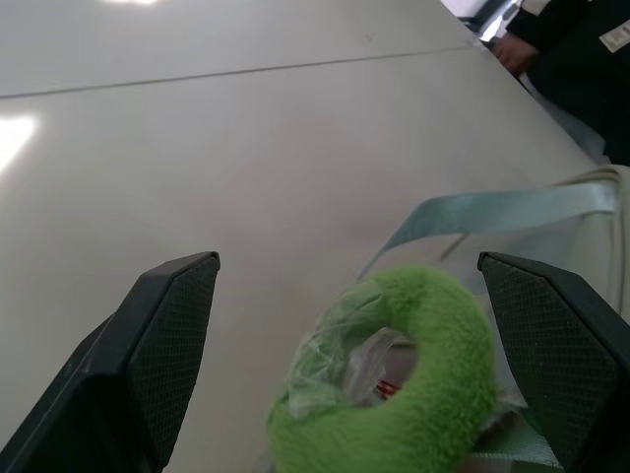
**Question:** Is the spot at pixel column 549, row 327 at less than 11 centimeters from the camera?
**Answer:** yes

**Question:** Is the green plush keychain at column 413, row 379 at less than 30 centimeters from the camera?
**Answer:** yes

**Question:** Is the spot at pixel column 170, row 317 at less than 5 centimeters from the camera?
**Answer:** no

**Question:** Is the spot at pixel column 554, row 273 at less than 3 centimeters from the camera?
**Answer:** no

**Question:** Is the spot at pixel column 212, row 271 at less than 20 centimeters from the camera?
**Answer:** yes

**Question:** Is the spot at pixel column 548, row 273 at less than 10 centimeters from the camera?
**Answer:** yes

